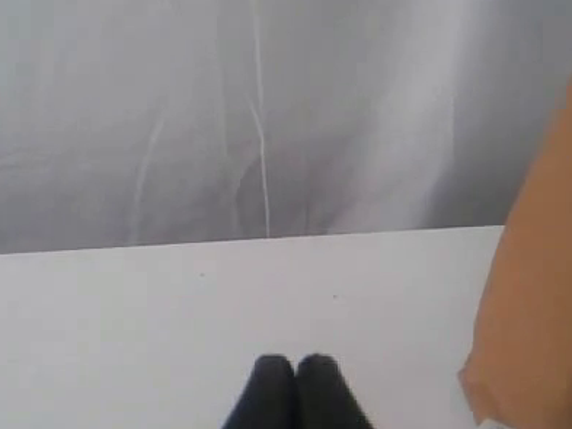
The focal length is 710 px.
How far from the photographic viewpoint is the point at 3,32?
718 millimetres

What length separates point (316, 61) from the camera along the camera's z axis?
76.0 cm

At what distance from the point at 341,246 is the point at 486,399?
0.324 meters

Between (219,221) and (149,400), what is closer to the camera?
(149,400)

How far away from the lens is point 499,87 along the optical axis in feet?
2.592

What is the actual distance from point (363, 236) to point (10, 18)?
415mm

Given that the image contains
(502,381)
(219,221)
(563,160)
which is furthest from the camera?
(219,221)

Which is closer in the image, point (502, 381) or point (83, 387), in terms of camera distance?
point (502, 381)

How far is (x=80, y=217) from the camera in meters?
0.800

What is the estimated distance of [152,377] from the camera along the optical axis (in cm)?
52.0

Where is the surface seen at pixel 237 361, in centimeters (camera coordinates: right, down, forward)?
(-3.6, 11.0, 53.6)

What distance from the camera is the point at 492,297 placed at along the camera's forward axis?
0.403 metres

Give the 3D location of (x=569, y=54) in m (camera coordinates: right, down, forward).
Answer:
(0.307, -0.173, 0.782)

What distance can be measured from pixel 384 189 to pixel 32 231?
39.9 centimetres

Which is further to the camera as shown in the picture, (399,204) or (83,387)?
(399,204)

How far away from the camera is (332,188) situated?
2.684 ft

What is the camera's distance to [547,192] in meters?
0.333

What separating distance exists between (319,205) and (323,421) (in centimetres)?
73.4

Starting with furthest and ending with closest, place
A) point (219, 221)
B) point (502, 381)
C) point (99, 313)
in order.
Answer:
point (219, 221) → point (99, 313) → point (502, 381)

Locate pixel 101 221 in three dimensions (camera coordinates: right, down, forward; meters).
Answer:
(-0.207, 0.008, 0.804)

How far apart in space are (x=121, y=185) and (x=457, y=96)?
38.3cm

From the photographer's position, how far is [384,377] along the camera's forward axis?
516mm

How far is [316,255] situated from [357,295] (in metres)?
0.089
